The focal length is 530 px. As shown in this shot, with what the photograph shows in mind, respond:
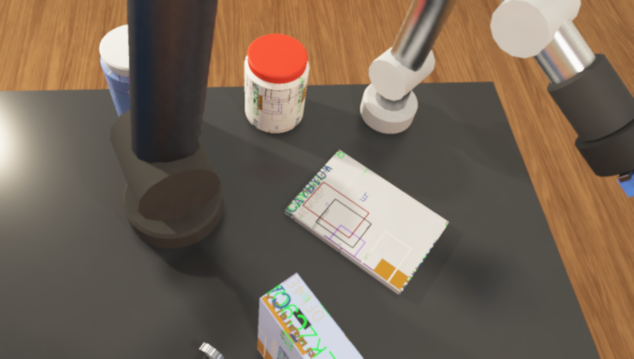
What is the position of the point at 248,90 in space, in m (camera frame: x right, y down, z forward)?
(-0.091, -0.118, 0.704)

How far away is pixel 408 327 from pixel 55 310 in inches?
16.01

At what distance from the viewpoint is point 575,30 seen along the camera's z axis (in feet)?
1.710

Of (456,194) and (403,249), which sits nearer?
(403,249)

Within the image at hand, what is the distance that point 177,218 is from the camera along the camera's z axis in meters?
0.631

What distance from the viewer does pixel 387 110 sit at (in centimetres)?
75.6

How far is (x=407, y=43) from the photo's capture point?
2.127 feet

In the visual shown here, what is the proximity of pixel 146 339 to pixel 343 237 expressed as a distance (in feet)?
0.855

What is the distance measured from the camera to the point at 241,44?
6.464ft

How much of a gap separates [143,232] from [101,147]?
0.539 ft

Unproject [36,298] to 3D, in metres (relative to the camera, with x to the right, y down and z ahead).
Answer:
(-0.319, 0.135, 0.599)

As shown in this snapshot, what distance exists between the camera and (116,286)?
0.616 meters

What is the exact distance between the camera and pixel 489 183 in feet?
2.463

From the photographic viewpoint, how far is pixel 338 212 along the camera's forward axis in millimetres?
687

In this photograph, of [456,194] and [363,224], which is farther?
[456,194]

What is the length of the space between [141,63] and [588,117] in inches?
16.92

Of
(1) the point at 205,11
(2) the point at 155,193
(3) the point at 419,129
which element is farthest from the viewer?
(3) the point at 419,129

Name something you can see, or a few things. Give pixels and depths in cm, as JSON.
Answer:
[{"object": "jar", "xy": [275, 82], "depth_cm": 66.6}, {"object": "book", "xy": [367, 221], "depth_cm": 68.4}]
